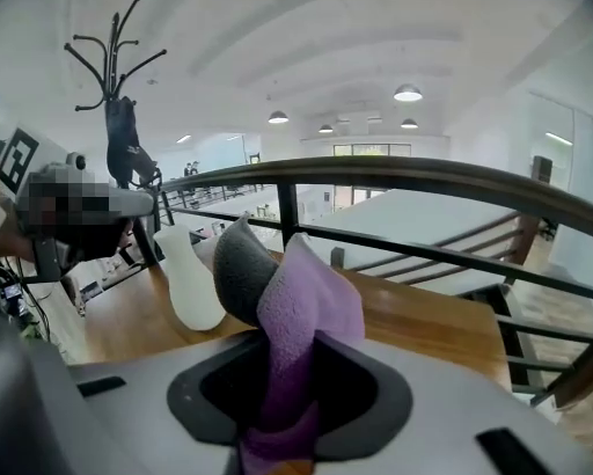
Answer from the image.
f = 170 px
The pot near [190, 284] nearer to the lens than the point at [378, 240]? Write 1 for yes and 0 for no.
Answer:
1
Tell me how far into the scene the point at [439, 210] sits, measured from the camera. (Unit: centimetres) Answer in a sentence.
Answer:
The point at [439, 210] lies at roughly 147.9 centimeters from the camera.
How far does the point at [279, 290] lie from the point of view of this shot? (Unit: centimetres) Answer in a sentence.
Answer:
Measured from the camera, the point at [279, 290] is 9.2 centimeters away.
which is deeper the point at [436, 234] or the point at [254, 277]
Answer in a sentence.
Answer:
Comparing the point at [436, 234] with the point at [254, 277], the object at greater depth is the point at [436, 234].
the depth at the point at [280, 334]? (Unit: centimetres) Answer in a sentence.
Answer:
The depth at the point at [280, 334] is 8.5 centimeters.
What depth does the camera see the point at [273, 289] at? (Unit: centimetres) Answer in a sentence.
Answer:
In this image, the depth of the point at [273, 289] is roughly 9.2 centimeters.
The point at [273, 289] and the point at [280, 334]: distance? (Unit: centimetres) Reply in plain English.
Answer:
Straight-line distance, the point at [273, 289] to the point at [280, 334]: 2.5 centimeters.
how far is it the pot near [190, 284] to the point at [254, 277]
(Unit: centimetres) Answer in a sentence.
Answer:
The direct distance between the pot near [190, 284] and the point at [254, 277] works out to 23.2 centimeters.
